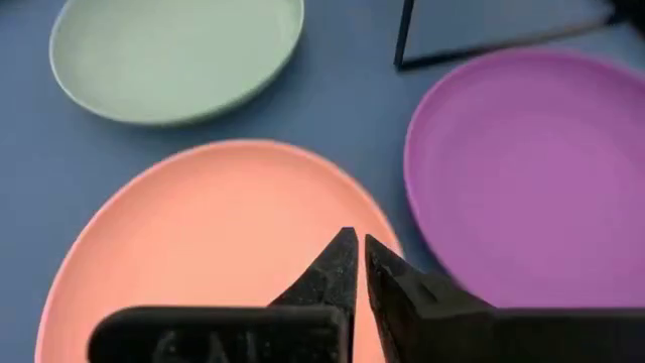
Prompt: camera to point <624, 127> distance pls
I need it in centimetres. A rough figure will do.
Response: 22

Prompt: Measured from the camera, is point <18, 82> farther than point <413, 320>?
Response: Yes

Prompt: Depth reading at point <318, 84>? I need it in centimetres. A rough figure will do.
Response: 26

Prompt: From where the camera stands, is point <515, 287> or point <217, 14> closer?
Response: point <515, 287>

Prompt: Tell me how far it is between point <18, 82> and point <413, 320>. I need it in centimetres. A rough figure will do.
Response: 36

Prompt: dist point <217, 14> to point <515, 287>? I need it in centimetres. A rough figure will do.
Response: 31

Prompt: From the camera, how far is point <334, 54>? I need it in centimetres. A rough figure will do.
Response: 27

